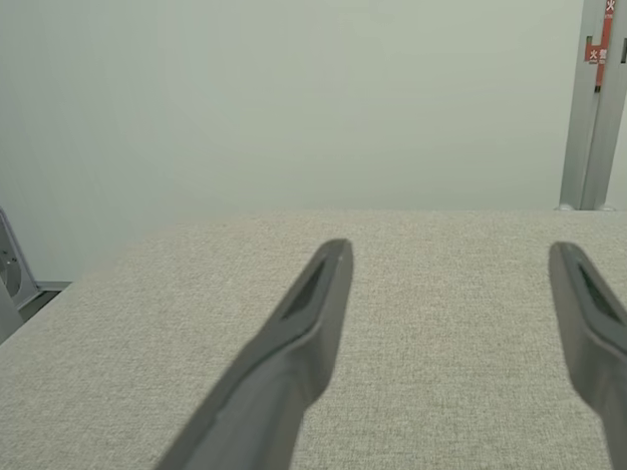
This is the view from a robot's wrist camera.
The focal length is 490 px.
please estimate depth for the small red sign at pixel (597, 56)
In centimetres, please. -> 62.0 cm.
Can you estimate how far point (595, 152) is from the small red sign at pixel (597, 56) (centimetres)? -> 14.6 cm.
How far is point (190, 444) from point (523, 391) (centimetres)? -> 23.6 cm.
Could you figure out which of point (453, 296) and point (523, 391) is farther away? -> Point (453, 296).
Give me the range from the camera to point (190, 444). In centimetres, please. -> 6.7 cm.
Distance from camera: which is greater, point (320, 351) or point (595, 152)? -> Point (595, 152).
